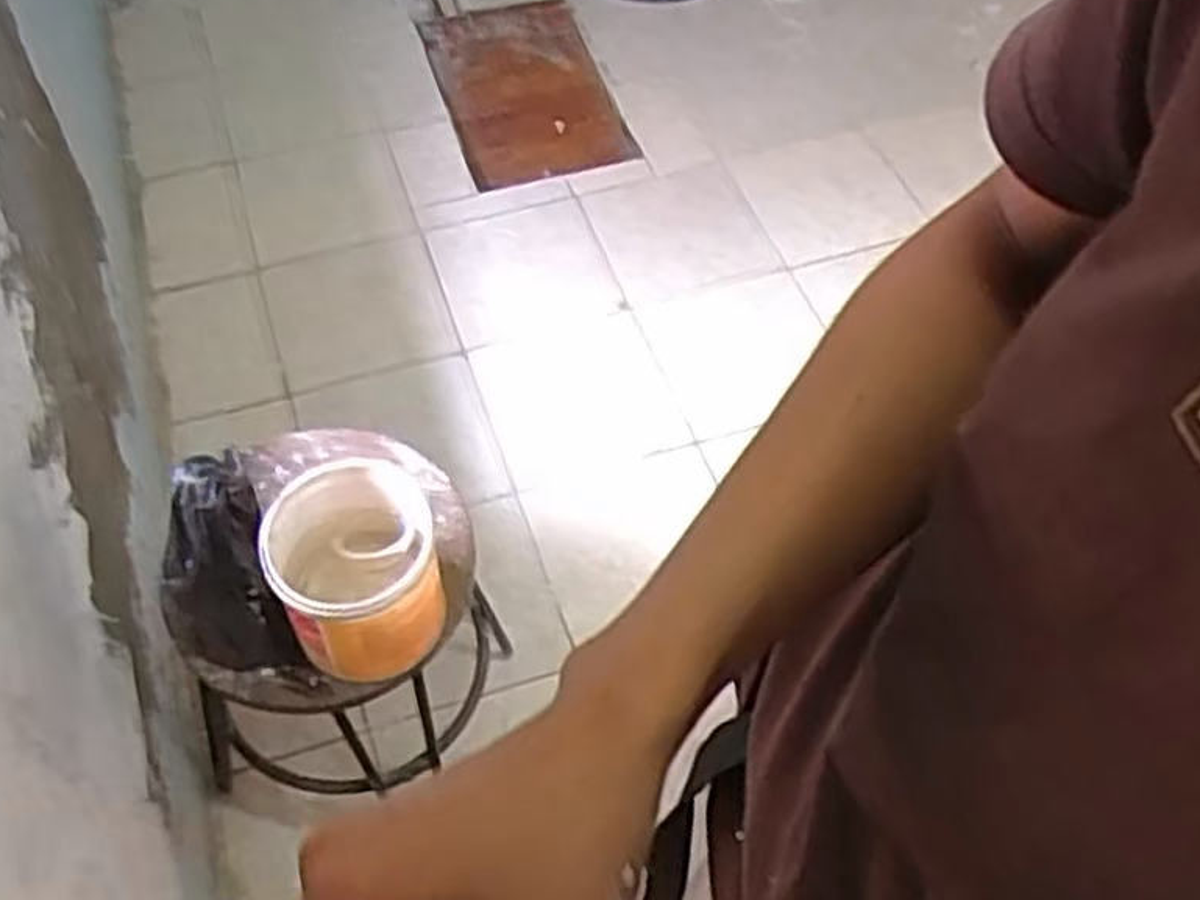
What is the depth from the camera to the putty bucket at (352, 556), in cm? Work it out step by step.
Edge pixels: (356, 456), (356, 683)
Physical size parallel to the image plane ≈ 21.7 cm
Apparent size = 683 − 456 = 227 px
Focal length ≈ 1150 px
Depth = focal length × physical size / apparent size = 1150 × 21.7 / 227 = 109.9 cm
